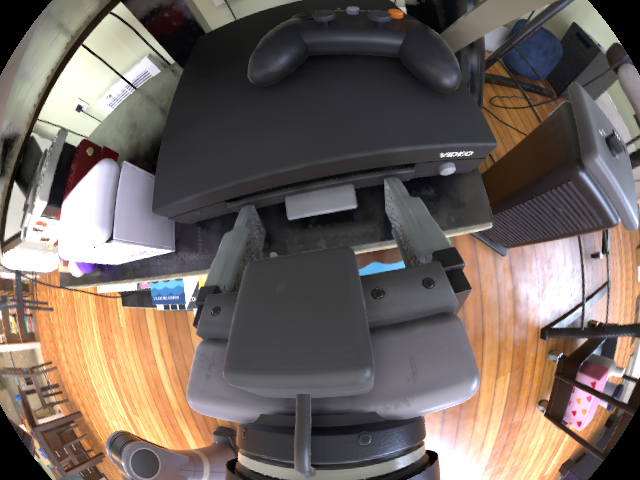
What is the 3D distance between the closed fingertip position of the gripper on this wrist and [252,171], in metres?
0.055

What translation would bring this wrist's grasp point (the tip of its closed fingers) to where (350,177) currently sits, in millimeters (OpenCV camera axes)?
(20, -17, -16)

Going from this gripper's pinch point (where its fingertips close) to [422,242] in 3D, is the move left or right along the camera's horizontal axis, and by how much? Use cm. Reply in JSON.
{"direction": "right", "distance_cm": 4.7}

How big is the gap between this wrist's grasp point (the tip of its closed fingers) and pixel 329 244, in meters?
0.032

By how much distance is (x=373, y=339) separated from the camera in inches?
2.20

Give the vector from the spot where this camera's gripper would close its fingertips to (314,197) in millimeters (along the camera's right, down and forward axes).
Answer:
(-4, -5, -8)

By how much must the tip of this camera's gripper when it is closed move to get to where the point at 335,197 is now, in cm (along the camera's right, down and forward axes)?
(1.0, -0.4, -1.0)

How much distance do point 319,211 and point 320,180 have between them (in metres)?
0.024

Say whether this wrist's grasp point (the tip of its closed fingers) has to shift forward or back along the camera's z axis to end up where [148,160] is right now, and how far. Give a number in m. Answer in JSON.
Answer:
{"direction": "forward", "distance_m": 0.066}

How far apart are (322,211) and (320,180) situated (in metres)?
0.024

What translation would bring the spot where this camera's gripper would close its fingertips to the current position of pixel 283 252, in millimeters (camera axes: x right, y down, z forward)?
(-30, 35, 18)

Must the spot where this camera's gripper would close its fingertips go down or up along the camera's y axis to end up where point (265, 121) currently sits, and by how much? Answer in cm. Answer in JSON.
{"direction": "up", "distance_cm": 5.7}

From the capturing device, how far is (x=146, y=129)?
23.6 cm

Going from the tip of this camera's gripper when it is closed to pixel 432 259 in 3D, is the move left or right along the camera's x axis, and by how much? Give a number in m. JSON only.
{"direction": "right", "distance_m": 0.049}

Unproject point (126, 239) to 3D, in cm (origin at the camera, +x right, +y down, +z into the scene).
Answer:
(-16.1, 0.0, 13.0)

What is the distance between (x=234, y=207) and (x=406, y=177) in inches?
5.10

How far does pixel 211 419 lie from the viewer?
0.500 metres

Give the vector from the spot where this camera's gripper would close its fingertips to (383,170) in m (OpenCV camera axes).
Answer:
(0.045, -0.025, -0.011)

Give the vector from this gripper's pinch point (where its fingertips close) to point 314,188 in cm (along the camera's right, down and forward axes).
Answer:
(-0.4, -1.1, -1.1)

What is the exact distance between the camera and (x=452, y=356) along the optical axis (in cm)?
4.5
